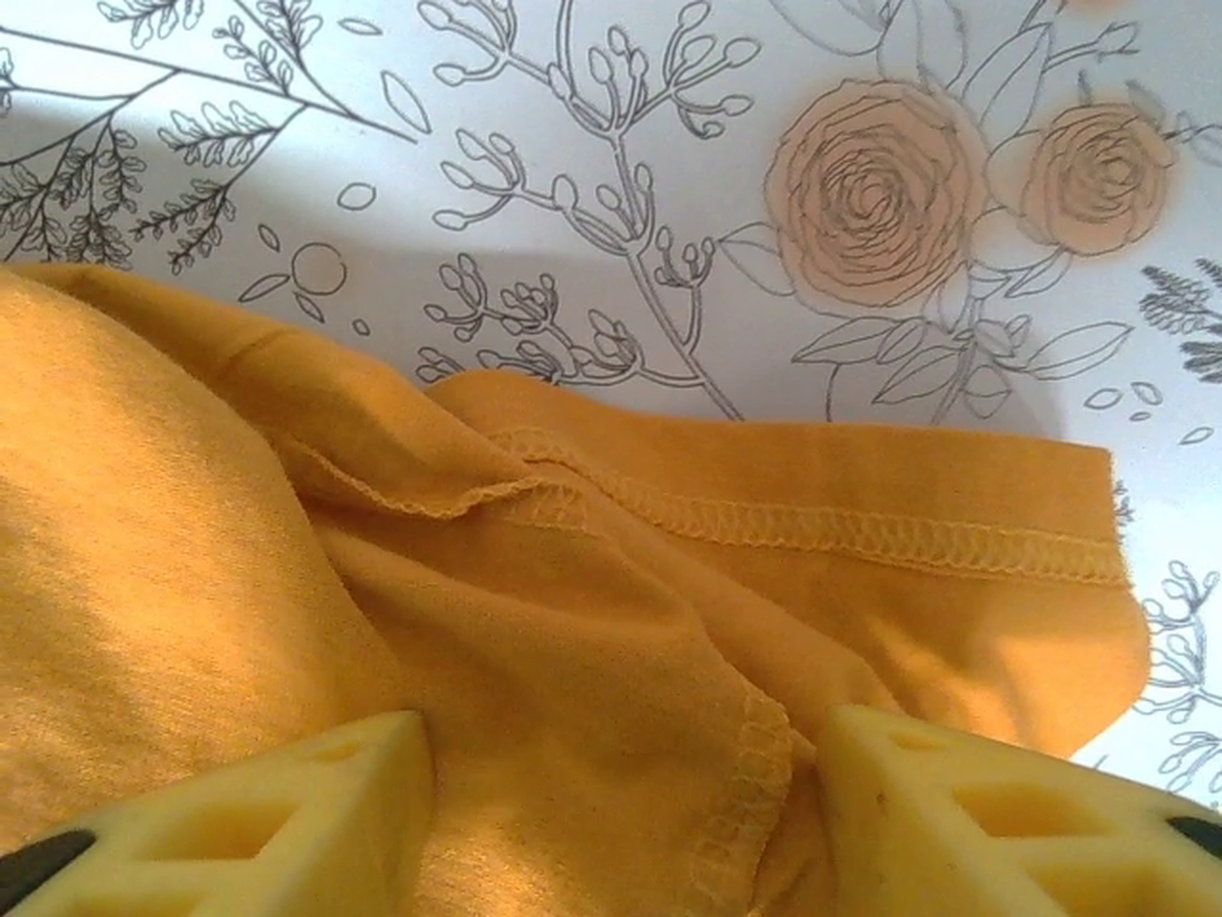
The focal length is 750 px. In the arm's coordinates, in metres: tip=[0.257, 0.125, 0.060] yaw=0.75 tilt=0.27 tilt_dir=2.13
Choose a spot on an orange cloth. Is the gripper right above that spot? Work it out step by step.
Orange cloth: at (270, 543)
Going straight down, the gripper lands at: (626, 742)
Gap right in the image ≈ -0.043 m
Gap up in the image ≈ 0.026 m
Image right, in the arm's axes = (cos(yaw), sin(yaw)) = (cos(0.75), sin(0.75)) = (0.732, 0.682)
Image up, in the arm's axes = (-sin(yaw), cos(yaw)) = (-0.682, 0.732)
Move = gap right * image right + gap up * image up = -0.043 * (0.732, 0.682) + 0.026 * (-0.682, 0.732) = (-0.049, -0.010) m
Target = tip + move = (0.257, 0.125) + (-0.049, -0.010) = (0.208, 0.115) m
Distance to move = sqrt((-0.049)^2 + (-0.010)^2) = 0.050 m
Lined up (within 0.02 m)? 0.050 >= 0.02, so no
